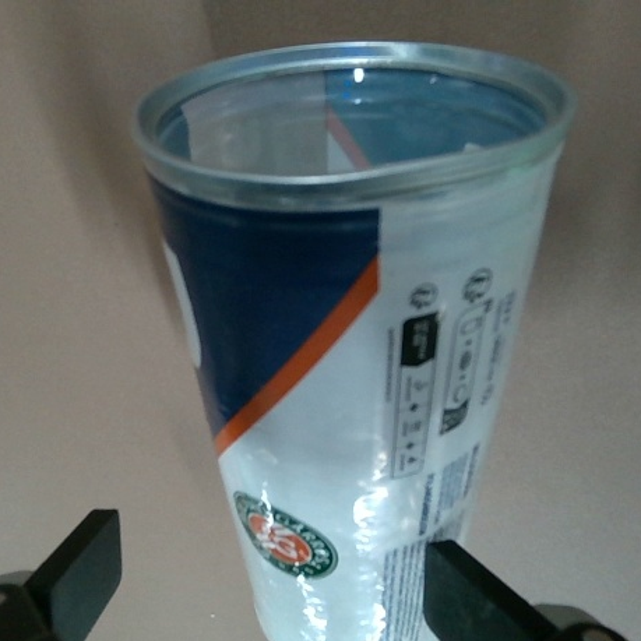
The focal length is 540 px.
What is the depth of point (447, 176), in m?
0.09
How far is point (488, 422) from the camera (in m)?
0.15
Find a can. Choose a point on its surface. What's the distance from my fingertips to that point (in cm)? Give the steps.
Where the fingertips would meet: pixel (280, 546), depth ≈ 16.4 cm
Can: pixel (352, 189), depth ≈ 8.1 cm
Forward = object depth - fingertip depth = 8.1 - 16.4 = -8.3 cm
Right of the fingertips ≈ 1.6 cm
Down from the fingertips ≈ -8.5 cm
Distance = sqrt(forward^2 + right^2 + down^2) = sqrt((-8.3)^2 + 1.6^2 + (-8.5)^2) = 12.0 cm
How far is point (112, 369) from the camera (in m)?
0.20
